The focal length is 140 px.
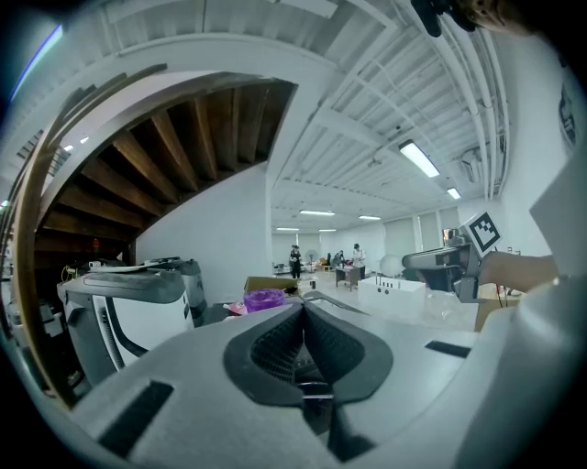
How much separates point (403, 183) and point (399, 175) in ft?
1.507

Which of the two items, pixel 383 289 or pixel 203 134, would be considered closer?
pixel 203 134

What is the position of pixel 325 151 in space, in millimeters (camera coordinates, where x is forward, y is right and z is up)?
(1924, 405, 1272)

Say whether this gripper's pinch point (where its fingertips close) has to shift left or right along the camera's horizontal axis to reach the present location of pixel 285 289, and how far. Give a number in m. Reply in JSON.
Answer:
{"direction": "left", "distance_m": 0.148}

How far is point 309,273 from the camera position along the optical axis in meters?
5.826

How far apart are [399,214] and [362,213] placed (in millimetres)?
1599

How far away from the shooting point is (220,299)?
1.527 metres

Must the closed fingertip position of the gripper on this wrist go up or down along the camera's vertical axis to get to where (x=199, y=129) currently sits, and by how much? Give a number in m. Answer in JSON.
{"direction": "up", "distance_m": 0.849}

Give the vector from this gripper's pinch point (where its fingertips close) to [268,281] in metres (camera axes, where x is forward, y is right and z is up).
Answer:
(1.268, -0.322, -0.439)

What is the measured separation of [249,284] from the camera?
1.290 meters

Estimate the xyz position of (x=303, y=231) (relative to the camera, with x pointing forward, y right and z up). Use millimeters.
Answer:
(5773, 189, 128)

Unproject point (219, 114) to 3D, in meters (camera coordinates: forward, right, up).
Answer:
(0.808, -0.626, 0.950)

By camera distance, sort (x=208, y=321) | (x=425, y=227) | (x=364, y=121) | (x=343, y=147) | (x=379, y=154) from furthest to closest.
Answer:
1. (x=425, y=227)
2. (x=343, y=147)
3. (x=379, y=154)
4. (x=364, y=121)
5. (x=208, y=321)

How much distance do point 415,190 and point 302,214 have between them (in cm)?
355.2

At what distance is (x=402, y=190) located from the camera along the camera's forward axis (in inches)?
121.18

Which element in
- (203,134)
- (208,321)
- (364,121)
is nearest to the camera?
(208,321)

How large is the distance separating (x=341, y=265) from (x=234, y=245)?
433.2cm

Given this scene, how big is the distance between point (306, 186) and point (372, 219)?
3.679 m

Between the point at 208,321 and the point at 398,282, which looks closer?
the point at 208,321

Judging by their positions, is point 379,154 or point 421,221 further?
point 421,221

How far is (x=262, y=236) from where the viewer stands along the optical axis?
6.165ft

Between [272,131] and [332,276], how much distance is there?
5437mm

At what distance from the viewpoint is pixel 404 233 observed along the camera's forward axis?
4787 millimetres

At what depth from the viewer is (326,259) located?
6034 mm

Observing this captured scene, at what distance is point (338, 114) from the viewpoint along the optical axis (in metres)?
1.203

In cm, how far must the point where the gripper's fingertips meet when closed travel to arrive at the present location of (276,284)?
141.4

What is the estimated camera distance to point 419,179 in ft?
7.750
